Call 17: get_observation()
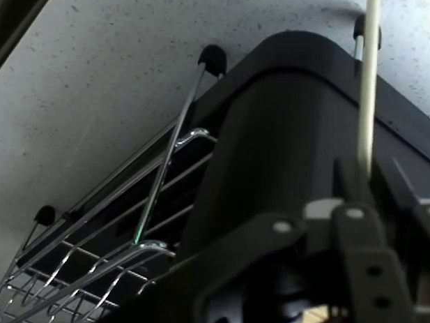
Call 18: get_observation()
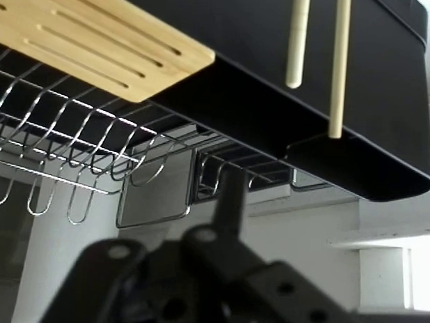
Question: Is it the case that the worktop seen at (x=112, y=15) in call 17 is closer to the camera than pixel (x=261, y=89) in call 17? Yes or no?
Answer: No

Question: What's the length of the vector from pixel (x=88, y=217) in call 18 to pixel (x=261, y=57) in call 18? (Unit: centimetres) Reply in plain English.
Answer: Pixel (x=88, y=217) in call 18 and pixel (x=261, y=57) in call 18 are 54.6 centimeters apart.

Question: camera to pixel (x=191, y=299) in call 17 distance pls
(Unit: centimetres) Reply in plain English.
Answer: Pixel (x=191, y=299) in call 17 appears at a camera distance of 9.8 centimeters.

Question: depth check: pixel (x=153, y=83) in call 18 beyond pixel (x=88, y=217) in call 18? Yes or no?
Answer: No

